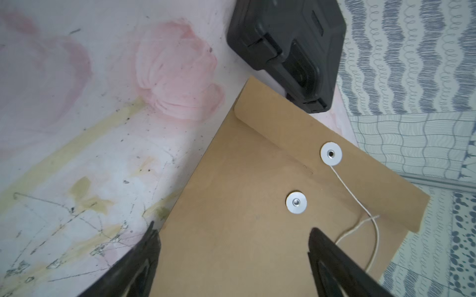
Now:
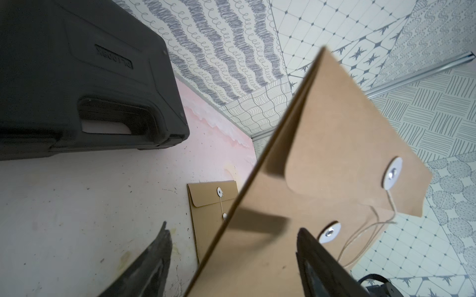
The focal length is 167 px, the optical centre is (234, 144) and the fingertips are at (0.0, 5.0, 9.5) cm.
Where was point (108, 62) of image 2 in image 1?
[313, 24]
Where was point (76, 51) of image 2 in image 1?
[304, 10]
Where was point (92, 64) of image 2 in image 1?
[306, 22]
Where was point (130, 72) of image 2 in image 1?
[319, 37]
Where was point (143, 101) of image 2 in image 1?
[317, 63]
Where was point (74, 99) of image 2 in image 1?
[292, 37]
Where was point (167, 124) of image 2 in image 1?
[321, 89]
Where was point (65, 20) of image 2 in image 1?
out of view
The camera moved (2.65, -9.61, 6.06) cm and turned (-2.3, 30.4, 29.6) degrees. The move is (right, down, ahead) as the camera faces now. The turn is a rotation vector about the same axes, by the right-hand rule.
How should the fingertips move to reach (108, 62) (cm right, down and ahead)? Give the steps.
Same point in image 1: (313, 24)
Lens distortion: small, but non-square pixels can throw off triangulation
Depth ~ 18.9 cm
Right of the camera ~ -14.3 cm
Down from the camera ~ -8.7 cm
From the fingertips = (right, down, depth) - fingertips = (-14.3, -8.7, 18.9) - (0.0, 5.0, 9.5) = (-14.3, -13.7, 9.4) cm
Between the fingers? no
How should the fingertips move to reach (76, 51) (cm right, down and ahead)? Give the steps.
Same point in image 1: (304, 10)
Lens distortion: small, but non-square pixels can throw off triangulation
Depth ~ 16.1 cm
Right of the camera ~ -15.2 cm
Down from the camera ~ -8.4 cm
From the fingertips = (right, down, depth) - fingertips = (-15.2, -8.4, 16.1) - (0.0, 5.0, 9.5) = (-15.2, -13.4, 6.6) cm
Between the fingers? no
